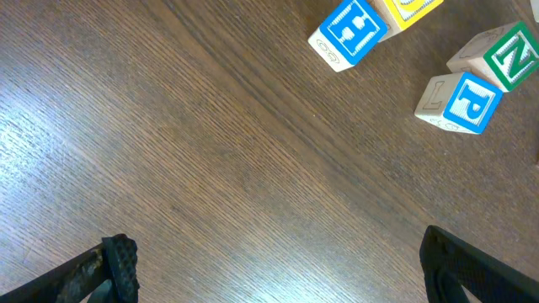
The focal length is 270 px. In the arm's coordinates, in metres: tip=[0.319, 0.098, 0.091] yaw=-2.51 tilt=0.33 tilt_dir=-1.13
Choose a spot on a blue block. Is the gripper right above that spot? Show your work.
Blue block: at (476, 97)
Going straight down, the gripper lands at: (259, 179)
Gap right in the picture ~ 0.133 m
Gap up in the picture ~ 0.059 m
Picture right, in the arm's axes = (cos(yaw), sin(yaw)) = (cos(-2.51), sin(-2.51)) = (-0.807, -0.590)
Picture up, in the arm's axes = (-sin(yaw), cos(yaw)) = (0.590, -0.807)
Move = gap right * picture right + gap up * picture up = 0.133 * (-0.807, -0.590) + 0.059 * (0.590, -0.807) = (-0.073, -0.126) m
Target = tip + move = (0.319, 0.098) + (-0.073, -0.126) = (0.246, -0.028) m
Length of the move = sqrt((-0.073)**2 + (-0.126)**2) = 0.146 m
Lined up (within 0.02 m)? 0.146 >= 0.02, so no
